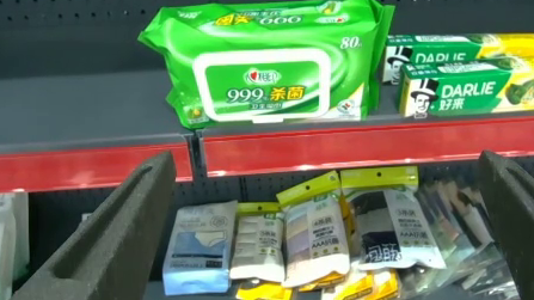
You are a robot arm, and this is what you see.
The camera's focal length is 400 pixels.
If someone wrongly assumed the blue tissue pack seen at (x=195, y=267) and the red shelf lip were equally far from the camera, would they underestimate or overestimate how big the red shelf lip is compared with the blue tissue pack seen at (x=195, y=267)? -> overestimate
Which is nearer the left edge of the frame, the blue tissue pack seen at (x=195, y=267) or the red shelf lip? -> the blue tissue pack
Leave the rightmost of the two items and take the other. Which one gets taken, the red shelf lip or the blue tissue pack seen at (x=195, y=267)? -> the blue tissue pack
If the screen darkens row by row starting at the top, which of the blue tissue pack seen at (x=195, y=267) or the red shelf lip goes dark first? -> the red shelf lip
If each object's y is its pixel distance from the top edge of the image, which is farther from zero, the blue tissue pack seen at (x=195, y=267) or the red shelf lip? -> the blue tissue pack
So that the arms' paths don't cross, which object should the left-hand arm in the image handle, the green wipes pack seen at (x=272, y=62) or the red strip? -> the red strip
